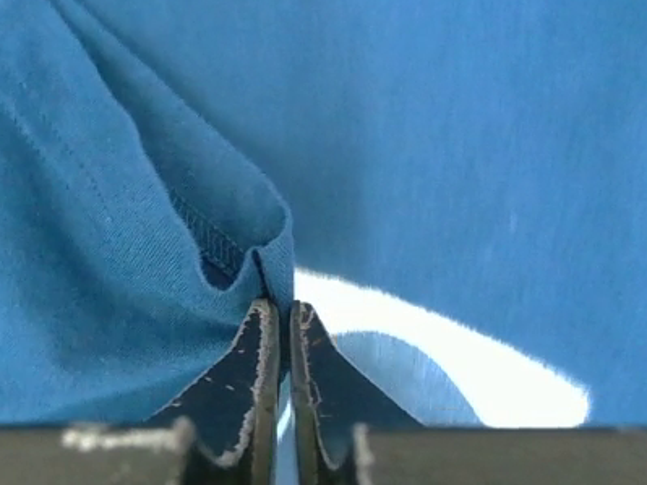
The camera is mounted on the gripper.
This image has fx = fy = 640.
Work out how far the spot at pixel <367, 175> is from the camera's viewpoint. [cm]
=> 16.7 cm
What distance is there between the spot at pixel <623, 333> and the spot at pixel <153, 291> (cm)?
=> 12.8 cm
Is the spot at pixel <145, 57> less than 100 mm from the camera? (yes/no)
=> No
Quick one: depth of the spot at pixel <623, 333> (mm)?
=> 179 mm
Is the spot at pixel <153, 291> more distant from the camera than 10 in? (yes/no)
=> No
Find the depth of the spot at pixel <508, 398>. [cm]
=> 17.8 cm
